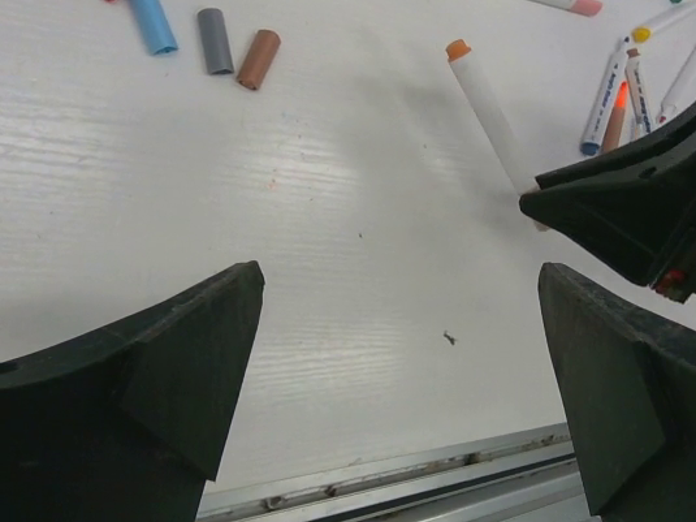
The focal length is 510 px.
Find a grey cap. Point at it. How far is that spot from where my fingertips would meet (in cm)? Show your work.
Where the fingertips would meet: at (399, 273), depth ≈ 14.9 cm
Grey cap: at (210, 18), depth ≈ 24.7 cm
Ahead = object depth − fingertip depth = 24.7 − 14.9 = 9.8 cm
Right of the fingertips ≈ -9.7 cm
Down from the fingertips ≈ -11.4 cm
Distance = √(ahead² + right² + down²) = √(9.8² + (-9.7)² + (-11.4)²) = 17.9 cm
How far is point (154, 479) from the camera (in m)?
0.09
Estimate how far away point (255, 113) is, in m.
0.26
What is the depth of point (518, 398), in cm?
36.2
